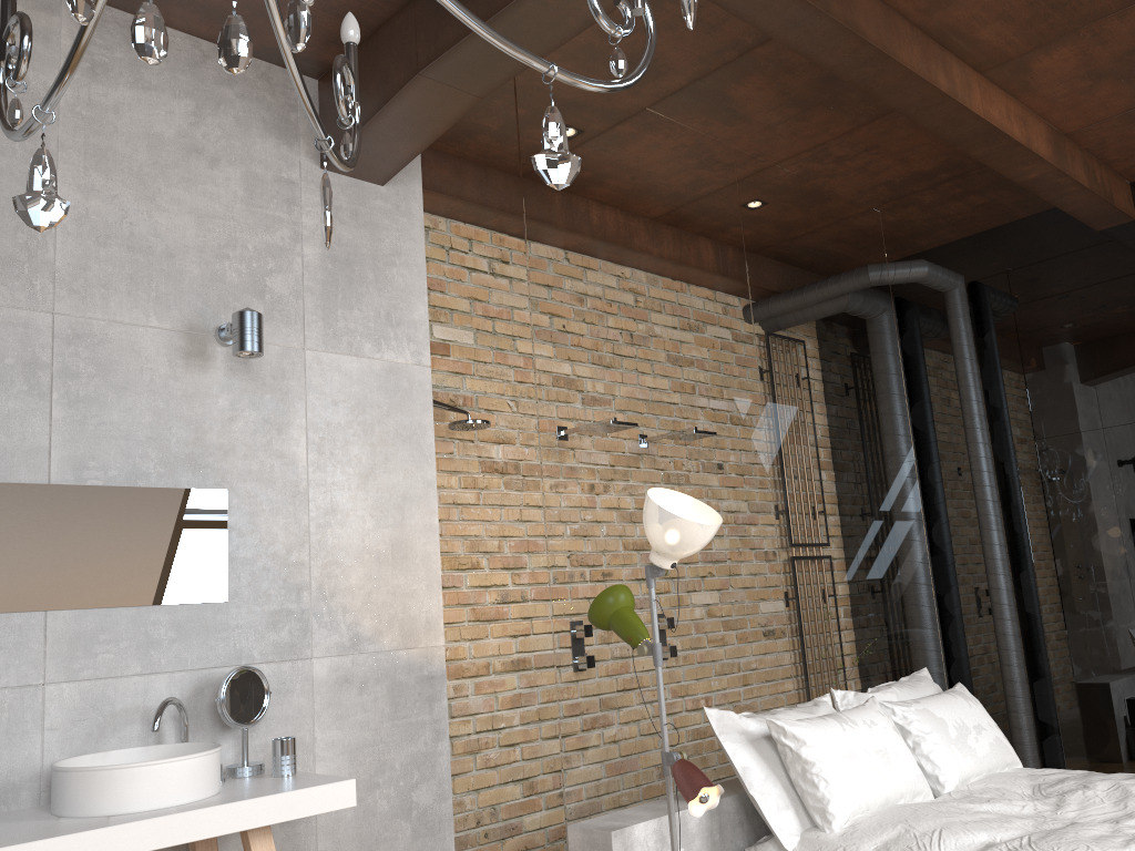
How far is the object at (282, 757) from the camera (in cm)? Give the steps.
Edge pixels: (283, 736), (284, 777)
True span ≈ 12.6 cm
Span in pixels = √((284 - 283)² + (777 - 736)²) = 41 px
Focal length ≈ 980 px
Distance = focal length · true span / span in pixels = 980 · 12.6 / 41 = 301.2 cm
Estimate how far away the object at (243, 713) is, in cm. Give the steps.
Edge pixels: (243, 665), (243, 778)
True span ≈ 36.0 cm
Span in pixels = 778 - 665 = 113 px
Distance = focal length · true span / span in pixels = 980 · 36.0 / 113 = 312.2 cm
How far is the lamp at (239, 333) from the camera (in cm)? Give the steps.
Edge pixels: (243, 309), (243, 357)
True span ≈ 16.6 cm
Span in pixels = 357 - 309 = 48 px
Distance = focal length · true span / span in pixels = 980 · 16.6 / 48 = 338.9 cm
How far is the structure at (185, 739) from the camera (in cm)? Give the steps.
Edge pixels: (154, 716), (224, 766)
True span ≈ 25.9 cm
Span in pixels = √((224 - 154)² + (766 - 716)²) = 86 px
Distance = focal length · true span / span in pixels = 980 · 25.9 / 86 = 295.1 cm
